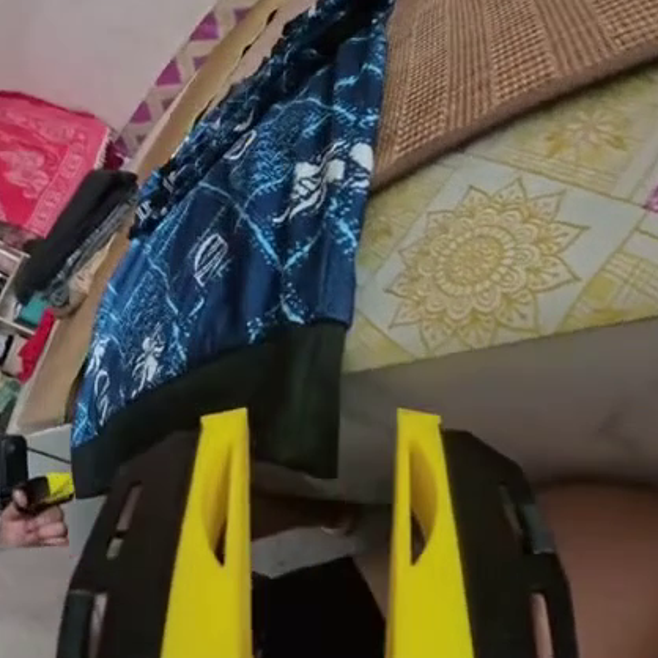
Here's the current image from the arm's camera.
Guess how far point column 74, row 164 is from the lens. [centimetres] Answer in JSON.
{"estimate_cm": 340.8}
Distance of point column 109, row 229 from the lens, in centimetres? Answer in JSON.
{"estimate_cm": 154.5}
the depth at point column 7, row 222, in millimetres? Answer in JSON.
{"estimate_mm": 3055}
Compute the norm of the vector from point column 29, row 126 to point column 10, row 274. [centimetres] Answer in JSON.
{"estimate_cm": 131.2}
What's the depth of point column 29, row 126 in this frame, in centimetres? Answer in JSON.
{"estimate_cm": 322.3}
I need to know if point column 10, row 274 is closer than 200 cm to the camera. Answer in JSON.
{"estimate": false}
